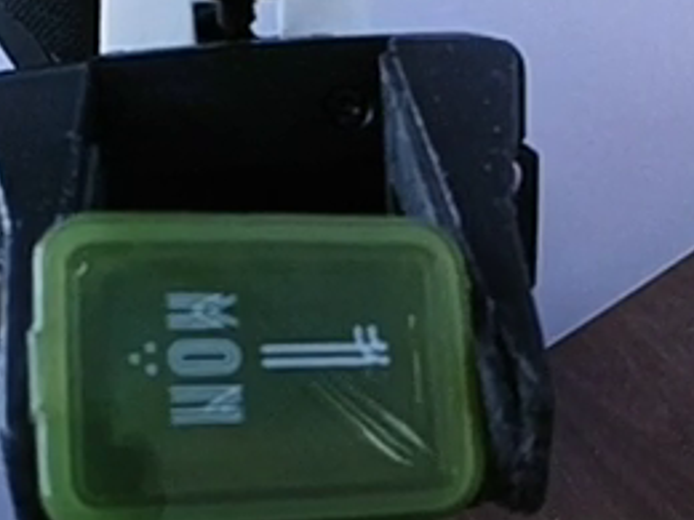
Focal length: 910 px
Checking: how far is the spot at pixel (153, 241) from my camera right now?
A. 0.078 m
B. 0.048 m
A. 0.078 m
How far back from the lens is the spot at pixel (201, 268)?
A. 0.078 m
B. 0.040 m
A. 0.078 m
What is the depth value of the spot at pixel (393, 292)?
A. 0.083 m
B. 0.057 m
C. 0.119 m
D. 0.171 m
A. 0.083 m
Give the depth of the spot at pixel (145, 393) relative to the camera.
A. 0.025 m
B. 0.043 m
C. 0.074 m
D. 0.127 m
C. 0.074 m
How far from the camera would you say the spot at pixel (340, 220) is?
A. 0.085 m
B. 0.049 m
A. 0.085 m
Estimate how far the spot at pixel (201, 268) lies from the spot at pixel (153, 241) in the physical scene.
0.005 m
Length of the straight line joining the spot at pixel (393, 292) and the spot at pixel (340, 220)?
0.009 m
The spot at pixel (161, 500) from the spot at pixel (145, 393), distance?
0.009 m
